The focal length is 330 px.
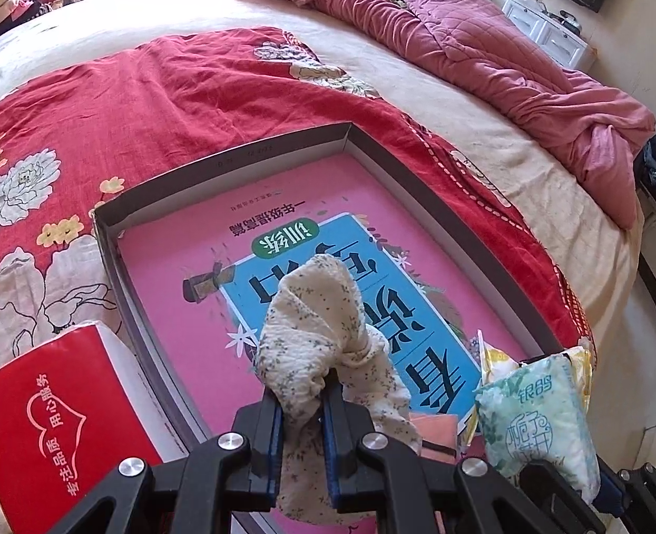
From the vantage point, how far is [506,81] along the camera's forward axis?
45.8 centimetres

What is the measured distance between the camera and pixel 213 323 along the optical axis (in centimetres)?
17.7

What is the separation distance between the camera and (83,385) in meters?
0.07

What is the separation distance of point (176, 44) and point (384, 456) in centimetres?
56.1

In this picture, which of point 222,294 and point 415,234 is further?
point 415,234

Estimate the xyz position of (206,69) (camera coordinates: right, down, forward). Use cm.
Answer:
(-14.0, -24.3, 32.0)

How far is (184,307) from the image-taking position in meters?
0.18

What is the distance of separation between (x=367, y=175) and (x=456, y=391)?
0.19m

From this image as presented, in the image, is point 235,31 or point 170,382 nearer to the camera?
point 170,382

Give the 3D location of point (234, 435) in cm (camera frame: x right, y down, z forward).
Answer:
(-2.4, 4.5, 7.5)

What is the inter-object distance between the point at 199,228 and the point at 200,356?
3.51 inches

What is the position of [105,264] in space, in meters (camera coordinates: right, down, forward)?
(-0.123, -0.004, 0.149)

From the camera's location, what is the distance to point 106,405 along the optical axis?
75mm

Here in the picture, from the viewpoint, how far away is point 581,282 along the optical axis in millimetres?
296

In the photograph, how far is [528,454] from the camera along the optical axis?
10.5 cm

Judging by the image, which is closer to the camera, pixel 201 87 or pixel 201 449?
pixel 201 449

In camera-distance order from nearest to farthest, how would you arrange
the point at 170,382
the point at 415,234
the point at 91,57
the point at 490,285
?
the point at 170,382 → the point at 490,285 → the point at 415,234 → the point at 91,57

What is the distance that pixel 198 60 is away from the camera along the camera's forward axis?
0.35 metres

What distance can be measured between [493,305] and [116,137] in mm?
373

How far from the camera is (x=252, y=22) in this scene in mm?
517

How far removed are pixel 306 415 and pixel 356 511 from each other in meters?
0.04

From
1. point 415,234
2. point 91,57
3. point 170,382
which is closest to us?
point 170,382

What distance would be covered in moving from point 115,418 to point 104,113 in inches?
13.96
